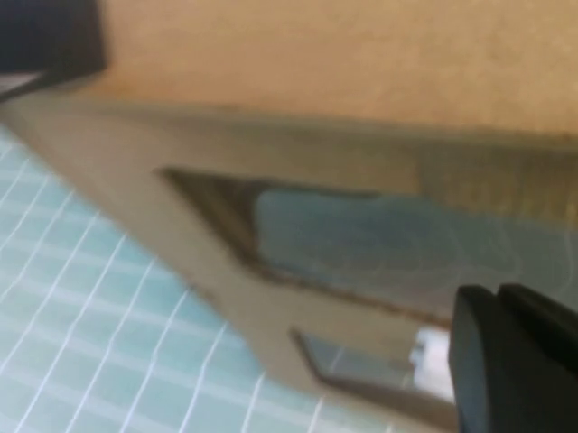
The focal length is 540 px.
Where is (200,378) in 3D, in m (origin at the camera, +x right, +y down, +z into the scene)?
(-0.063, 0.121, 0.424)

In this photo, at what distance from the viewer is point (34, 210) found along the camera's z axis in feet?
1.989

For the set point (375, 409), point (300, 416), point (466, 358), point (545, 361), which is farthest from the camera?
point (300, 416)

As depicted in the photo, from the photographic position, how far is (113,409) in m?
0.437

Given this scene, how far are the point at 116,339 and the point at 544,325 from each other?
0.432 meters

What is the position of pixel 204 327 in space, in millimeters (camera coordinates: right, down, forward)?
(-63, 86, 447)

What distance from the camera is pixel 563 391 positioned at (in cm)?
6.3

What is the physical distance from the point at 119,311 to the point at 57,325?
6.6 cm

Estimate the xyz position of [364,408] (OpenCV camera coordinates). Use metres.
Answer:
(0.052, 0.117, 0.346)

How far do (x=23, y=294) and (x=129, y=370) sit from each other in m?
0.166

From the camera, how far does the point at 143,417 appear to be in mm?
424

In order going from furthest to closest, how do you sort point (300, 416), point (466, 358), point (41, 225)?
point (41, 225)
point (300, 416)
point (466, 358)

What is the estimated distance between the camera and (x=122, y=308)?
487 millimetres

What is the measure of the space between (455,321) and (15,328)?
502 millimetres

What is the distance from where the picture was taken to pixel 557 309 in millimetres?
99

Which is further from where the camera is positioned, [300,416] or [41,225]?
[41,225]

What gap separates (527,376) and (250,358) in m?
0.363

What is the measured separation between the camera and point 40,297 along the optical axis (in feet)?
1.741

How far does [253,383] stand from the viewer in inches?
16.01

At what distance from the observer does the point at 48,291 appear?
0.531 m

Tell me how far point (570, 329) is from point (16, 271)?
571 mm

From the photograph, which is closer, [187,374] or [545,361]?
[545,361]

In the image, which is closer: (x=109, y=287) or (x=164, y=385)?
(x=164, y=385)
